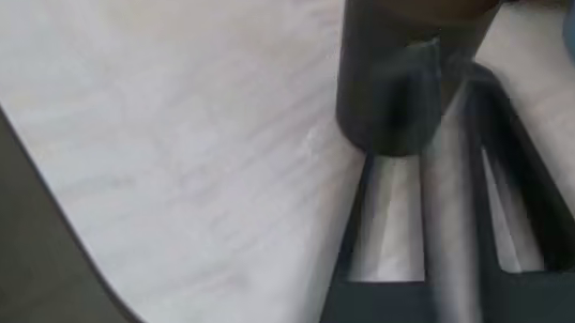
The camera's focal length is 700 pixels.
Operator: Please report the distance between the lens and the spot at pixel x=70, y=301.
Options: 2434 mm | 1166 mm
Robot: 1166 mm
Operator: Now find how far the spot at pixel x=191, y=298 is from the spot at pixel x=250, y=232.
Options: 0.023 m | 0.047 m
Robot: 0.047 m
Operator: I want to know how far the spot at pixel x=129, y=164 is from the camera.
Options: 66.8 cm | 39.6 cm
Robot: 39.6 cm
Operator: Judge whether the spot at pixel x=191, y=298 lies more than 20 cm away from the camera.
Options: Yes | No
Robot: Yes
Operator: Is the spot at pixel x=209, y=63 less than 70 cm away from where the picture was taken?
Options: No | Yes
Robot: Yes
